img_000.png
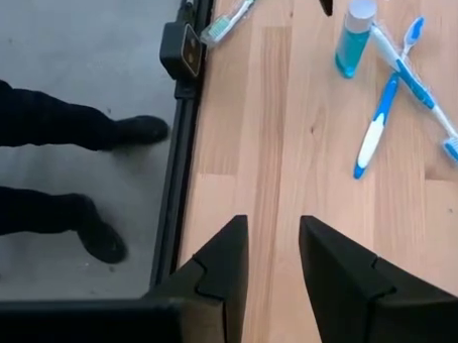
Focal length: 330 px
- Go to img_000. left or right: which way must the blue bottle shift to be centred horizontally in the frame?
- left
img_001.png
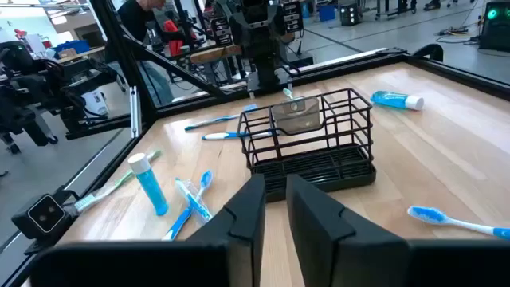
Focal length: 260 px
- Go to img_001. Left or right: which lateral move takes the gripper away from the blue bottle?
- right
